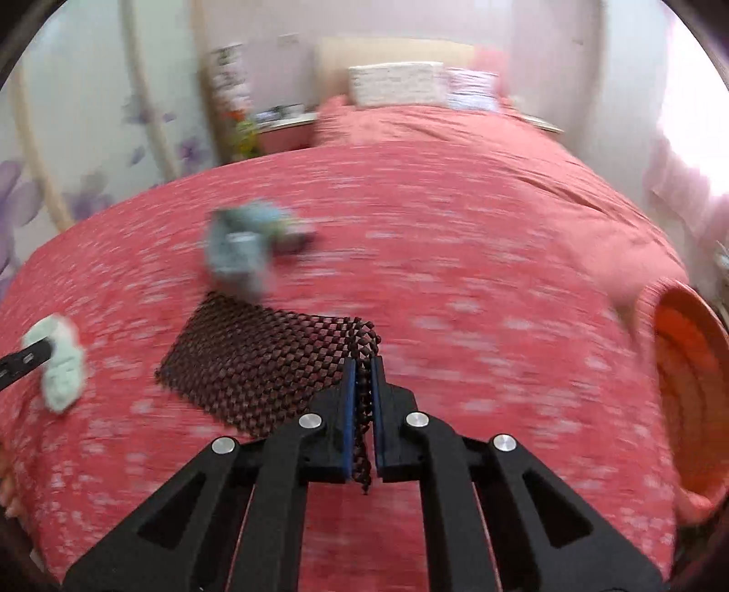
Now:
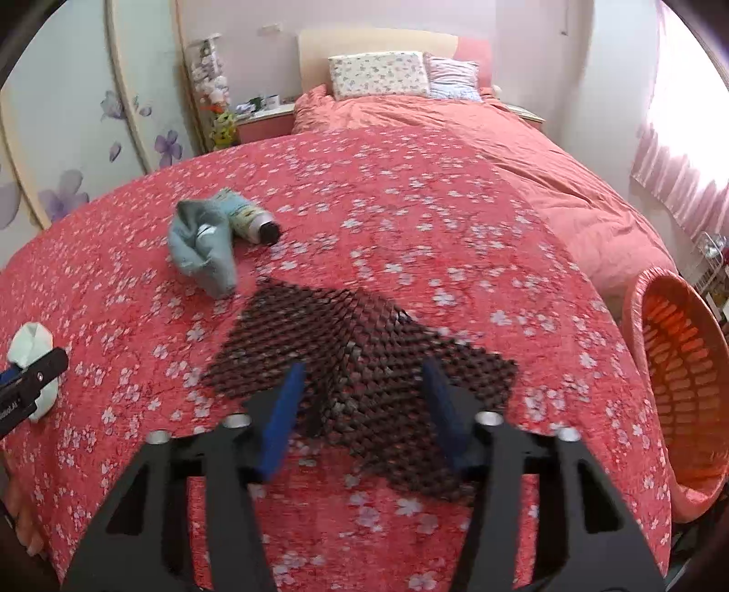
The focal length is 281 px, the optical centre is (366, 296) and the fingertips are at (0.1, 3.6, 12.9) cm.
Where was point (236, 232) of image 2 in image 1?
[273, 240]
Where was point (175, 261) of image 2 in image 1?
[212, 264]
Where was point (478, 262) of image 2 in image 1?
[496, 272]
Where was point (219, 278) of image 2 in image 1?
[258, 283]
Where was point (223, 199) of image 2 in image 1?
[261, 208]
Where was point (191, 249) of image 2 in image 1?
[231, 254]
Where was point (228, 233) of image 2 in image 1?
[265, 240]
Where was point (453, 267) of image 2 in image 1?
[474, 276]
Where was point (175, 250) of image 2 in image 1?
[212, 254]
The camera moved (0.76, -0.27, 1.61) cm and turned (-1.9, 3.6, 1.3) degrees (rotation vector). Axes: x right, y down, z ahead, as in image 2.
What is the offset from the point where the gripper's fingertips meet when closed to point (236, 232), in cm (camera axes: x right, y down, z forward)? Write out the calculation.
Match in image 1: (273, 240)
Lens distortion: too large to triangulate
Depth ~ 18.2 cm
Right of the camera ~ -9.2 cm
Down from the camera ~ -4.5 cm
Offset = (right, down, depth) - fingertips = (-9.2, -4.5, 18.2) - (0.1, 3.6, 12.9) = (-9.3, -8.1, 5.3) cm
Between the fingers? no
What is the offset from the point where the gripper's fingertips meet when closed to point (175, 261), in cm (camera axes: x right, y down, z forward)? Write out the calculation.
Match in image 1: (212, 264)
Lens distortion: too large to triangulate
Depth ~ 14.8 cm
Right of the camera ~ -12.1 cm
Down from the camera ~ -2.2 cm
Offset = (right, down, depth) - fingertips = (-12.1, -2.2, 14.8) - (0.1, 3.6, 12.9) = (-12.2, -5.8, 1.9) cm
Between the fingers? no
